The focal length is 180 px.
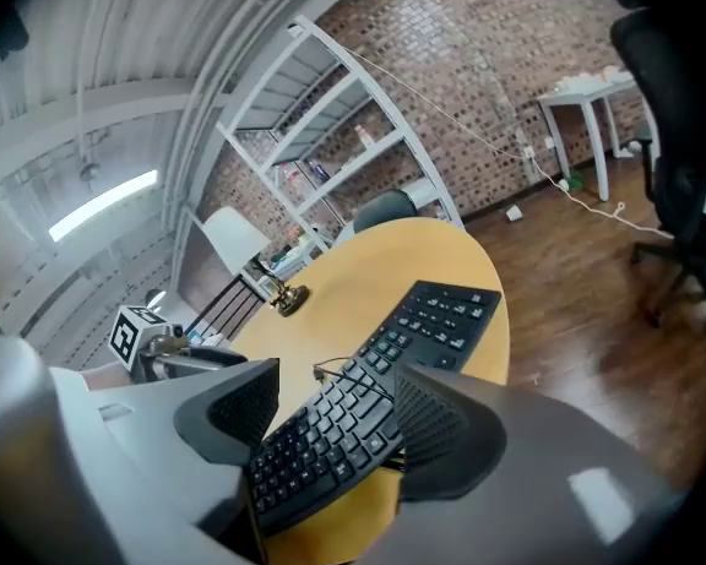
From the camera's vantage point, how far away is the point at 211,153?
5.945 ft

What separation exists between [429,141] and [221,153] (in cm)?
252.0

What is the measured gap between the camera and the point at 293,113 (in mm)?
1384

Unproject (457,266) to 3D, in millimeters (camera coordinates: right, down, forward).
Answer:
(169, -25, 283)

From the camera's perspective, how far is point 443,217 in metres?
1.475

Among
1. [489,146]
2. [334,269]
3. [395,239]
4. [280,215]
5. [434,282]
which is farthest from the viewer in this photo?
[280,215]

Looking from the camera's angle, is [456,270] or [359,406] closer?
[359,406]

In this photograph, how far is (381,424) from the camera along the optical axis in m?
0.154

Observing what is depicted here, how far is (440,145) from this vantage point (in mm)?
1310

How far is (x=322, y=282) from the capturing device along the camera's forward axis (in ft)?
2.066

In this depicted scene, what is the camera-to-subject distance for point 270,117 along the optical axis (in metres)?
1.244

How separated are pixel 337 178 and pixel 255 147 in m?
1.445

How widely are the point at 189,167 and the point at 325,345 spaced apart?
3.382m

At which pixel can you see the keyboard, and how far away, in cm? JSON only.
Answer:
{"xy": [436, 314], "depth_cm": 22.1}

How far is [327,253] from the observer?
2.982ft

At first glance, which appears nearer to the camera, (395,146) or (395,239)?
(395,239)

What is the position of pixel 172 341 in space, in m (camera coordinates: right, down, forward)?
(-0.272, 0.093, 0.202)

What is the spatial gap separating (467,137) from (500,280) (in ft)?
3.908
